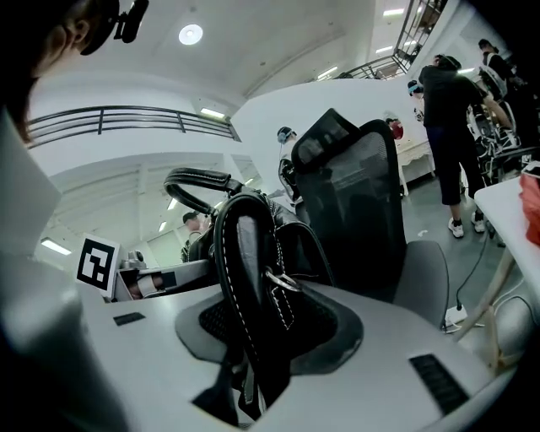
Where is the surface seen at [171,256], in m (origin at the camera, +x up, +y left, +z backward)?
(-1.687, 4.130, -4.397)

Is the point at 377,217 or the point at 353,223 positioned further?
the point at 353,223

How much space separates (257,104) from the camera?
2.461m

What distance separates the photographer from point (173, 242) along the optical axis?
4.649 meters

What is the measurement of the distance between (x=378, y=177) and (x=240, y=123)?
353.4 centimetres

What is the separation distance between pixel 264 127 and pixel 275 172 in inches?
42.84

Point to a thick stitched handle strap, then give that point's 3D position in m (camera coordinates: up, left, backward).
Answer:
(240, 278), at (-0.042, 0.021, -0.081)

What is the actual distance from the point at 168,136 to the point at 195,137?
50.6 centimetres

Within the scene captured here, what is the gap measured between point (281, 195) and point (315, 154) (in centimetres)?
139.1

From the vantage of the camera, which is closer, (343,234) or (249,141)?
(343,234)

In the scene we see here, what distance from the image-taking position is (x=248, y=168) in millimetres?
3540

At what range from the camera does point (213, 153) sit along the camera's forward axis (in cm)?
212.3

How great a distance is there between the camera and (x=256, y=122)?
8.543 feet

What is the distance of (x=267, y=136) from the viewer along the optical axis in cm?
258.8

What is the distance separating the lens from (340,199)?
1.631 ft

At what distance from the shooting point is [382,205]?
34.7 cm

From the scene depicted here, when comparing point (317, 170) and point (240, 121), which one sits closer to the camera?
point (317, 170)

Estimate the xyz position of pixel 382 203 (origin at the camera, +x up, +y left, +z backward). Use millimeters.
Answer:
(43, -375, -346)
